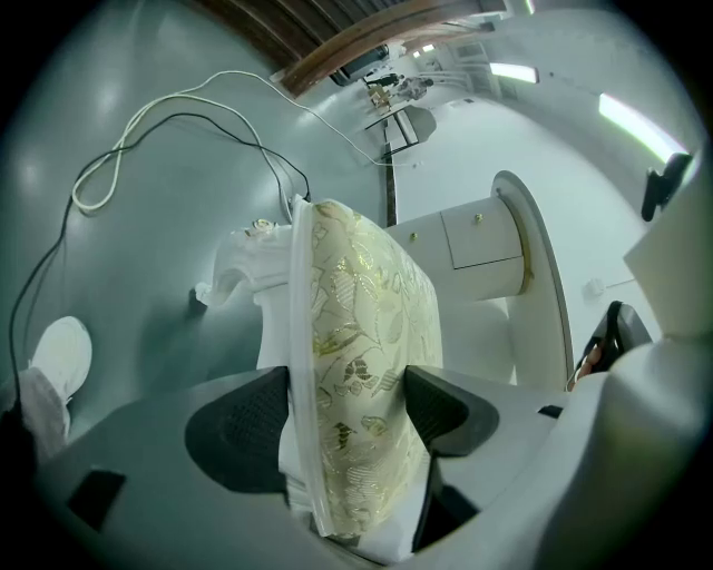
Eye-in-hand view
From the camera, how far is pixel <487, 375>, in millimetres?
The camera is 660 mm from pixel <487, 375>.
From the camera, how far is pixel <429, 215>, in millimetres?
The camera is 608 mm from pixel <429, 215>.
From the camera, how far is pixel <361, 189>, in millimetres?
The camera is 1172 mm from pixel <361, 189>.
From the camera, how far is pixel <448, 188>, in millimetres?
The camera is 1308 mm from pixel <448, 188>.
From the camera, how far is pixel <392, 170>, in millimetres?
The camera is 1877 mm from pixel <392, 170>.
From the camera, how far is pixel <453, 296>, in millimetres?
The camera is 589 mm from pixel <453, 296>.
